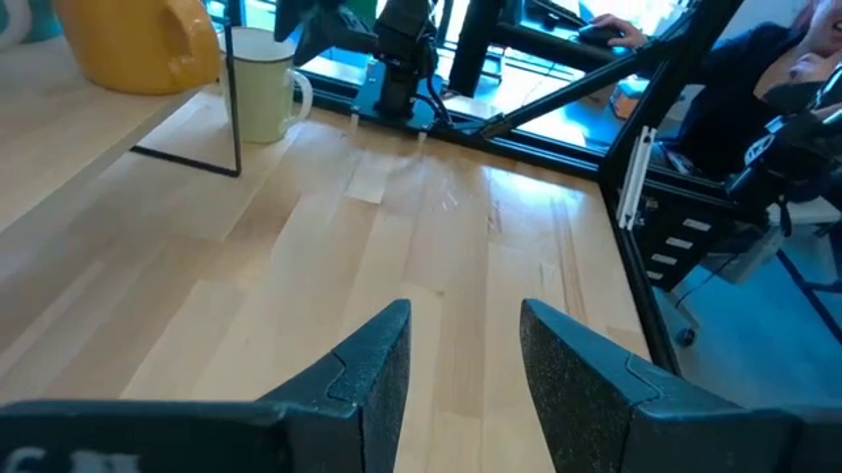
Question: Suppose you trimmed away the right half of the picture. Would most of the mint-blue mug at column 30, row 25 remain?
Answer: yes

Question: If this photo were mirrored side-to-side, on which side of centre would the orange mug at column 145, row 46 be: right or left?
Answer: right

